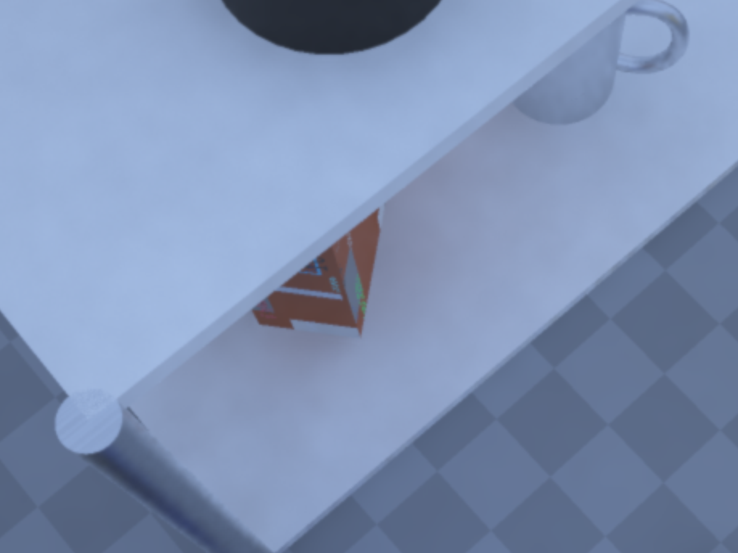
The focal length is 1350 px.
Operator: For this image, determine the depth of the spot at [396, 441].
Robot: 72.8 cm
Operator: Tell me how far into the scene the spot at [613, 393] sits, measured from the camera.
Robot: 73.8 cm
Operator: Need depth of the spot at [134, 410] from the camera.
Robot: 74.7 cm
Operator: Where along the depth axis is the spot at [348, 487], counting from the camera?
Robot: 72.2 cm
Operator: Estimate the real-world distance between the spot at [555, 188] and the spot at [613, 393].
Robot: 12.3 cm
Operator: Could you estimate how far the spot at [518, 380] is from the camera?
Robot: 74.6 cm
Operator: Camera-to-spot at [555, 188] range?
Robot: 77.1 cm
